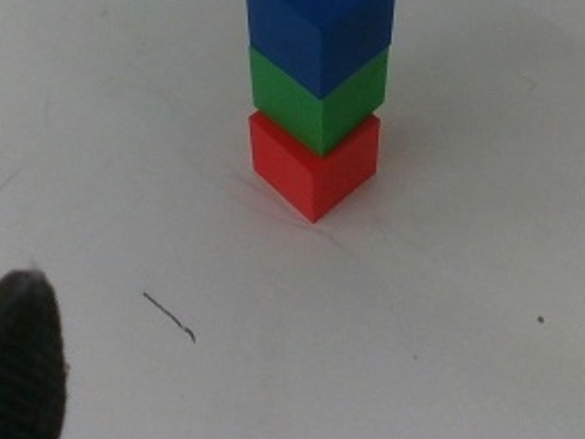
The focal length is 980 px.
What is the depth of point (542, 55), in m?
0.62
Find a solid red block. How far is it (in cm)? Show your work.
Pixel: (314, 181)
Edge pixels: (255, 166), (375, 170)
Apparent size = √((375 - 255)² + (170 - 166)²) = 120 px
Physical size ≈ 6.6 cm
Depth = focal length · physical size / apparent size = 980 · 6.6 / 120 = 53.9 cm
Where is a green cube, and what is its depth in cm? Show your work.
Pixel: (314, 118)
Edge pixels: (254, 100), (380, 102)
Apparent size = √((380 - 254)² + (102 - 100)²) = 126 px
Physical size ≈ 6.5 cm
Depth = focal length · physical size / apparent size = 980 · 6.5 / 126 = 50.6 cm
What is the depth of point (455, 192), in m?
0.55
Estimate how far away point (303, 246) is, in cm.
52.5
